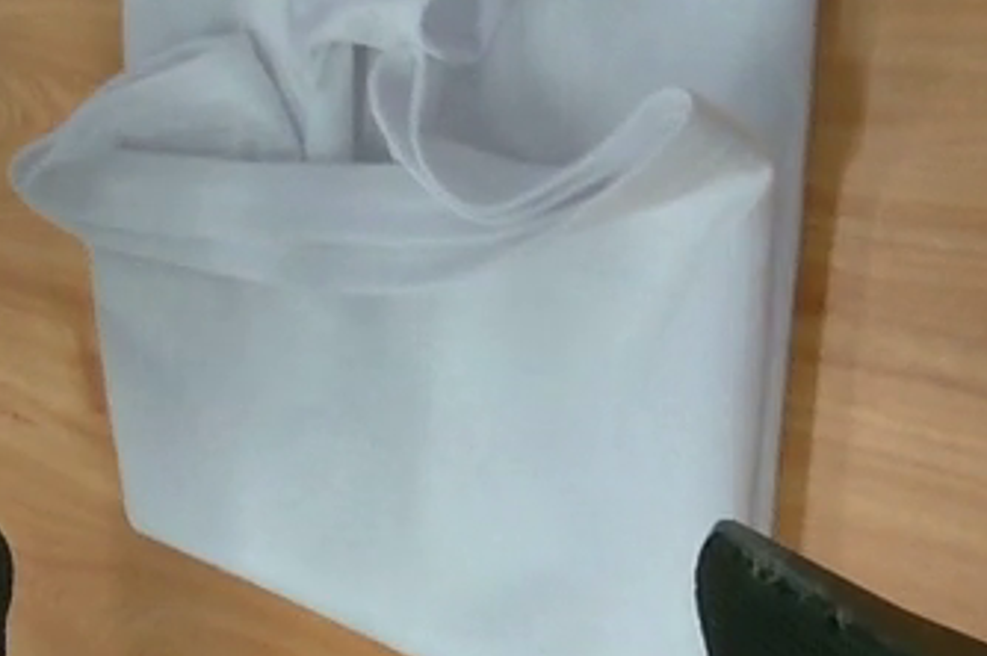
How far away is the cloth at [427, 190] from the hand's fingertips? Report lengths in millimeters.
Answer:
145
